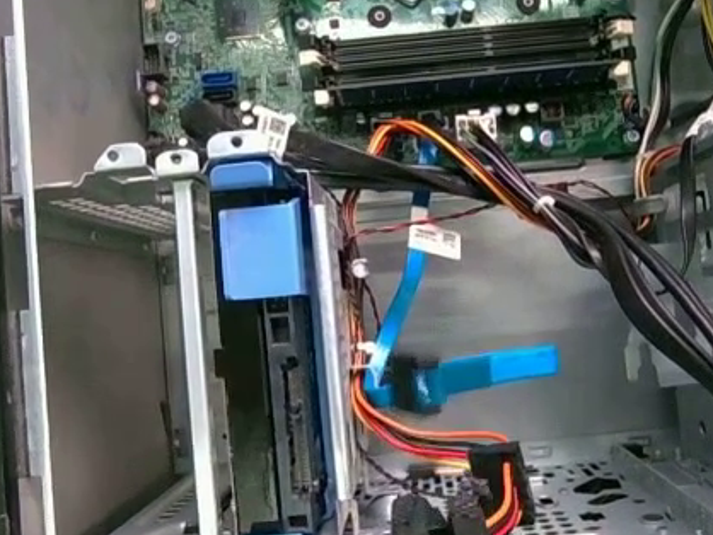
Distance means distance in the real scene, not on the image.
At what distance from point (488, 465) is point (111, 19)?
10.11 inches

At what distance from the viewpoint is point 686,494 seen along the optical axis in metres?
0.24

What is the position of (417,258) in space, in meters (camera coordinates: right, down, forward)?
(0.026, -0.004, 0.283)

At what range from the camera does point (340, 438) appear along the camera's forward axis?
0.658 ft

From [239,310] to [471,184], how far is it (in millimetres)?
127

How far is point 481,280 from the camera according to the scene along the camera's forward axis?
0.34 metres

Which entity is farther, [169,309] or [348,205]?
[169,309]

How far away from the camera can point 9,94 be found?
190 mm

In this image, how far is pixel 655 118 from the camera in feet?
1.04

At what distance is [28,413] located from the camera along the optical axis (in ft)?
0.61

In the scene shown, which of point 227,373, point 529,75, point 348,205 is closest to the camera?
point 227,373

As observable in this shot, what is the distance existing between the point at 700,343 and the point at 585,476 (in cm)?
10.8

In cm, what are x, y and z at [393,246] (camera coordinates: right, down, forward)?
(1.9, -1.1, 33.6)

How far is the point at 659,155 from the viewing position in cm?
30.2

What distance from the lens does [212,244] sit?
20.5 cm

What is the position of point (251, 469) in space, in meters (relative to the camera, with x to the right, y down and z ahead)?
(-0.030, 0.057, 0.194)

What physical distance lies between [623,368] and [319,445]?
19.8 cm

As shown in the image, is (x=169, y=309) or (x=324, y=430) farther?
(x=169, y=309)

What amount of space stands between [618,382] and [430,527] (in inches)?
8.58

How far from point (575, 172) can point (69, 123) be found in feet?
0.76

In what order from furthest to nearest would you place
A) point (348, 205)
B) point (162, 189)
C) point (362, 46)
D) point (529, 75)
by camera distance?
point (362, 46) > point (529, 75) > point (348, 205) > point (162, 189)

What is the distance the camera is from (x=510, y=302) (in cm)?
34.3

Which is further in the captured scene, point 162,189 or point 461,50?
point 461,50
